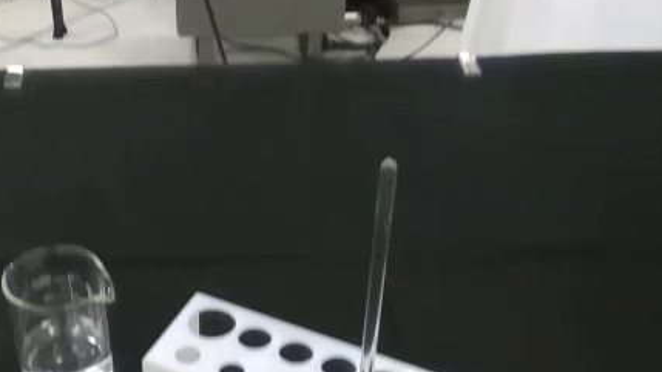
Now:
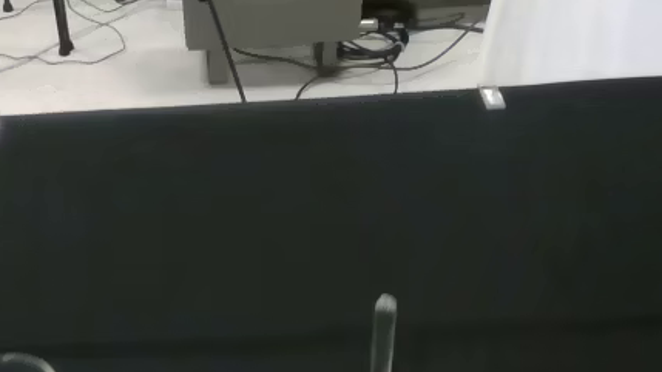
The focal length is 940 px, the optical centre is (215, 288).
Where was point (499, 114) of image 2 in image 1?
[477, 81]
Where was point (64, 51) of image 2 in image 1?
[58, 34]
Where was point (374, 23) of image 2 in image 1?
[357, 17]
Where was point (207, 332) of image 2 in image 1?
[219, 250]
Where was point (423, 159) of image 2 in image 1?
[408, 114]
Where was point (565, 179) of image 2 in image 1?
[533, 133]
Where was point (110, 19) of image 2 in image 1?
[103, 5]
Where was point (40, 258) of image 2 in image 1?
[69, 187]
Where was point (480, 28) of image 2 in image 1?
[458, 24]
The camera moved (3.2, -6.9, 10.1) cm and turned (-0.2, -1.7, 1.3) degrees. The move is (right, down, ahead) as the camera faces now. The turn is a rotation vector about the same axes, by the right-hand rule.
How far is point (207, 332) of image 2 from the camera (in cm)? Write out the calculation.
Same point in image 1: (219, 250)
Lens distortion: small
Without the rotation = (219, 250) rotated by (0.2, 1.7, -1.3) degrees = (246, 246)
Parallax in y = 246 - 332 = -86 px
Pixels from centre = 246 - 288 = -42 px
Depth = (focal length * move down - pixels from centre * move ahead) / parallax = (940 * (-6.9) - (-42) * 10.1) / (-86) = (-6486 - (-424.2)) / (-86) = -6061.8 / (-86) = 70.5 cm
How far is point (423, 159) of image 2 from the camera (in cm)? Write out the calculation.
Same point in image 1: (408, 114)
Lens distortion: small
Without the rotation = (408, 114) rotated by (0.2, 1.7, -1.3) degrees = (433, 105)
Parallax in y = 105 - 159 = -54 px
Pixels from centre = 105 - 288 = -183 px
Depth = (focal length * move down - pixels from centre * move ahead) / parallax = (940 * (-6.9) - (-183) * 10.1) / (-54) = (-6486 - (-1848.3)) / (-54) = -4637.7 / (-54) = 85.9 cm
